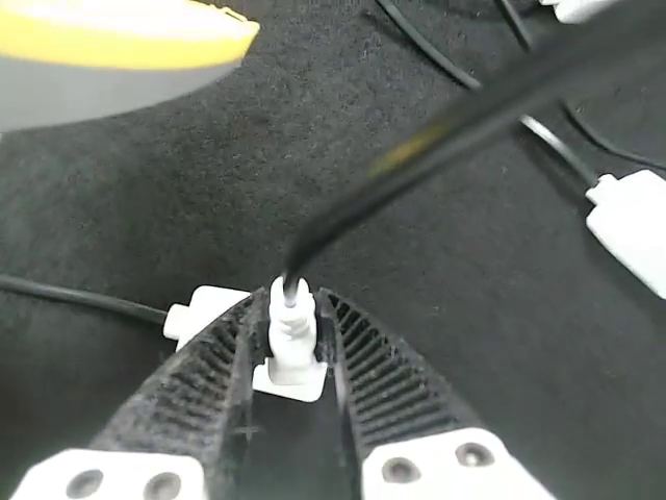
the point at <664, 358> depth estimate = 19.0 cm.
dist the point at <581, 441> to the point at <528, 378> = 3.0 cm.
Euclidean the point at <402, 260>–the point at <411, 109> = 6.6 cm.
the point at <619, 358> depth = 18.8 cm.
